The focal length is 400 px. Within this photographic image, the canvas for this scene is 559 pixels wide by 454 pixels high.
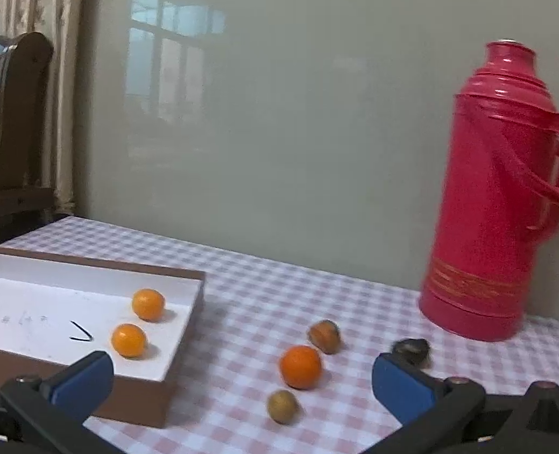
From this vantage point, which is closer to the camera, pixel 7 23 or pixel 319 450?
pixel 319 450

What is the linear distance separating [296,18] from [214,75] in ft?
0.558

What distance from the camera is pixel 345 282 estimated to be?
579 mm

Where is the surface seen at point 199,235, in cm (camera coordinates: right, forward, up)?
(-14.4, 72.0, -1.5)

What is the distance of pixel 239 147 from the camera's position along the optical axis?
2.167 ft

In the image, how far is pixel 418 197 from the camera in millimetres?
579

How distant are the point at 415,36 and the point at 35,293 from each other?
629mm

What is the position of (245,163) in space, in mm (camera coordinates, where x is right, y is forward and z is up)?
(-55, 662, 105)

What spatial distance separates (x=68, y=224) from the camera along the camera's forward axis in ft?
2.316

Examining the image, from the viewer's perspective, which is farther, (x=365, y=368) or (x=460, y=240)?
(x=460, y=240)

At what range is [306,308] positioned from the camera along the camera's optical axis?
1.600 feet

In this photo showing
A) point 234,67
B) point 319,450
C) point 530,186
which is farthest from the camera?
point 234,67

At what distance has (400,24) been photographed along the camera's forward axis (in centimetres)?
53.4

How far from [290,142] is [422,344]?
38.2cm

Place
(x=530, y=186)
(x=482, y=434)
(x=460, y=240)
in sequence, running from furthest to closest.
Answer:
(x=460, y=240)
(x=530, y=186)
(x=482, y=434)

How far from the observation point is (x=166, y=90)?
0.683 meters

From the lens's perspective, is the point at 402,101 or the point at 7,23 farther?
the point at 7,23

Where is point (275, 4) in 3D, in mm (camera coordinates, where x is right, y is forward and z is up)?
(0, 587, 367)

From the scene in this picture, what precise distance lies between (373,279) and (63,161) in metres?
0.646

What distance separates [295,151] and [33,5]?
670 millimetres

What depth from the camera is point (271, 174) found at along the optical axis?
65.1 centimetres

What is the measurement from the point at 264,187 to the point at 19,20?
68.5 cm

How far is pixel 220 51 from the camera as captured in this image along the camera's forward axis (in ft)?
2.085
